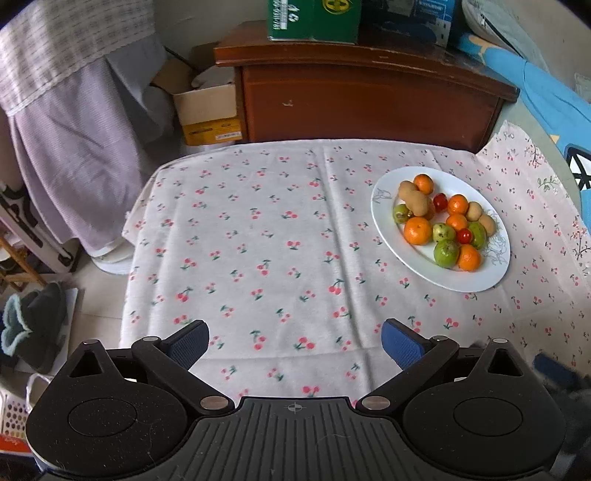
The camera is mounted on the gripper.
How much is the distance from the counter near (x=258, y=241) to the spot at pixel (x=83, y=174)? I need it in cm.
41.2 cm
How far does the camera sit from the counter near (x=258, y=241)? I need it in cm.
30.3 cm
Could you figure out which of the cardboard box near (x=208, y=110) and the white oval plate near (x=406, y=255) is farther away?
The cardboard box
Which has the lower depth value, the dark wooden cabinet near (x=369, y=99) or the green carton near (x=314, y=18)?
The green carton
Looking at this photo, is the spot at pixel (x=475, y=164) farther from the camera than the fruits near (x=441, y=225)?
Yes
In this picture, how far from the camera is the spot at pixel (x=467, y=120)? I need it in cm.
37.0 cm
